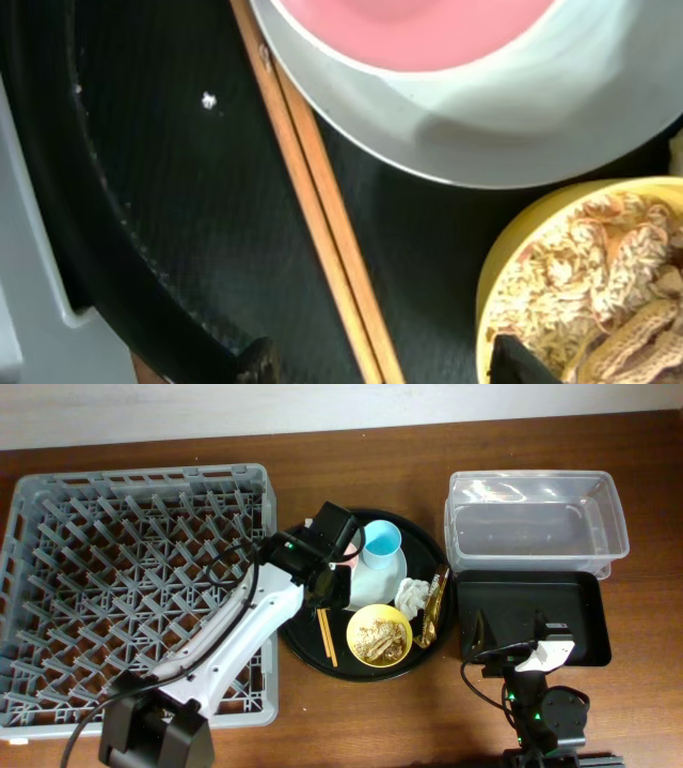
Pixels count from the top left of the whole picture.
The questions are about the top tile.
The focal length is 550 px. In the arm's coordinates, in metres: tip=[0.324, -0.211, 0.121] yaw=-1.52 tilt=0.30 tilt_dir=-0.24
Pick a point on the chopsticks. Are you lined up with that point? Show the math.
Chopsticks: pixel (301, 179)
Where the gripper would land: (358, 203)
Offset right in the image: about -0.022 m
Offset up in the image: about 0.010 m
Image right, in the arm's axes = (cos(yaw), sin(yaw)) = (cos(-1.52), sin(-1.52)) = (0.051, -0.999)
Image up, in the arm's axes = (-sin(yaw), cos(yaw)) = (0.999, 0.051)
Move = offset right * image right + offset up * image up = -0.022 * (0.051, -0.999) + 0.010 * (0.999, 0.051) = (0.009, 0.022) m
Target = tip + move = (0.324, -0.211) + (0.009, 0.022) = (0.333, -0.189) m
Length of the move = sqrt(0.009^2 + 0.022^2) = 0.024 m
Lined up (within 0.02 m)? 0.024 >= 0.02, so no
